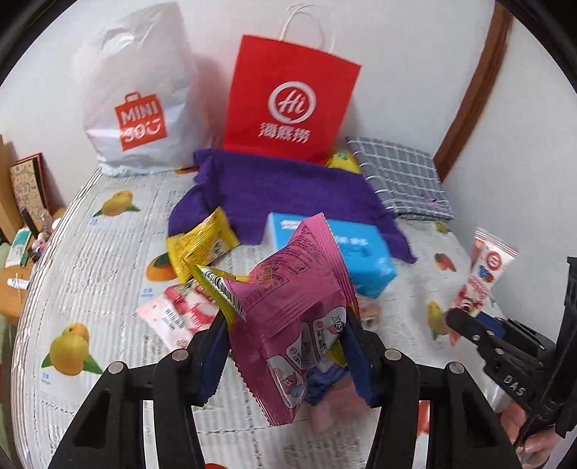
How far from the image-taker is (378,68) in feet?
1.389

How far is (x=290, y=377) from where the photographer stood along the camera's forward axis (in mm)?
88

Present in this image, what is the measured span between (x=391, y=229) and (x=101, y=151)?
0.552 metres

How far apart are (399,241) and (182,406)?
1.229 feet

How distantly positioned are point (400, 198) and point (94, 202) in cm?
61.3

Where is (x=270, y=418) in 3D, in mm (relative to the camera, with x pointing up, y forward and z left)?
(-92, 87, 9)

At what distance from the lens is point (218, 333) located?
3.36 inches

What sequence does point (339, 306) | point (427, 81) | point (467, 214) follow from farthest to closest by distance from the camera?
point (467, 214), point (427, 81), point (339, 306)

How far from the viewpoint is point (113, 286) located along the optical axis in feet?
0.661

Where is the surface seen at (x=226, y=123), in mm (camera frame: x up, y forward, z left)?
(208, 380, 113)

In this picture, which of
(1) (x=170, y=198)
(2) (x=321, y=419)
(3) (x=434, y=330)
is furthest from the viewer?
(1) (x=170, y=198)

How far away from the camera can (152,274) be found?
9.03 inches

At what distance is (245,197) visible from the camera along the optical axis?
37.6 cm

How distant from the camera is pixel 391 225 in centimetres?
38.4

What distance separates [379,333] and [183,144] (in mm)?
425

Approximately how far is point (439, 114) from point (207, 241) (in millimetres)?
746

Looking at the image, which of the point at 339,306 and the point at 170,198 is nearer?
the point at 339,306

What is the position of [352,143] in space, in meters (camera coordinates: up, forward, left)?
(0.228, 0.523, -0.159)

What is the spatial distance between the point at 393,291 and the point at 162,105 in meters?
0.465

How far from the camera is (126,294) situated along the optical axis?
20.1cm

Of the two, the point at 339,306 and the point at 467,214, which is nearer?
the point at 339,306

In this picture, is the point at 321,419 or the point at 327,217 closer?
the point at 321,419

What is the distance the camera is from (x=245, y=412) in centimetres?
15.2
